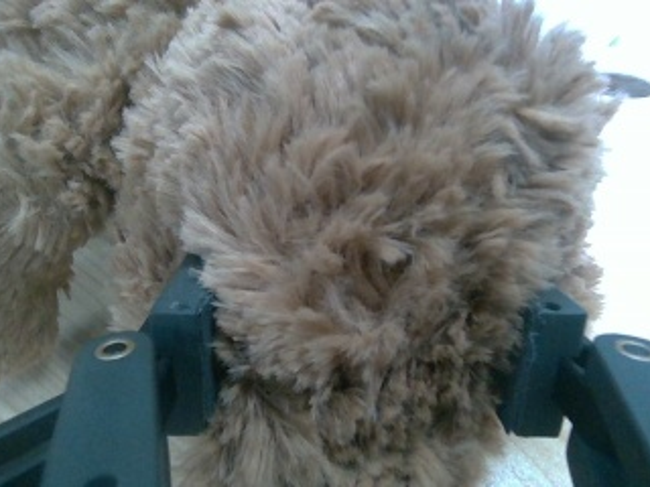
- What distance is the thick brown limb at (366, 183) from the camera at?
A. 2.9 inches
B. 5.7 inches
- A
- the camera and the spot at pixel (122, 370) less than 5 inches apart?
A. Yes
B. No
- A
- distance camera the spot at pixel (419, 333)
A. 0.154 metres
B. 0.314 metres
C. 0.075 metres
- C
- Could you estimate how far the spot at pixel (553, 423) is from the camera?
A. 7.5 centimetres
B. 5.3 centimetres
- A
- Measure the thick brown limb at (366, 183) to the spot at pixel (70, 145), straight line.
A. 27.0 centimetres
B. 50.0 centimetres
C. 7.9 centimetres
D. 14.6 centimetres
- C
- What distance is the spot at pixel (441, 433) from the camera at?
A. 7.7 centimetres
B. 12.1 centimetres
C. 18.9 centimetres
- A
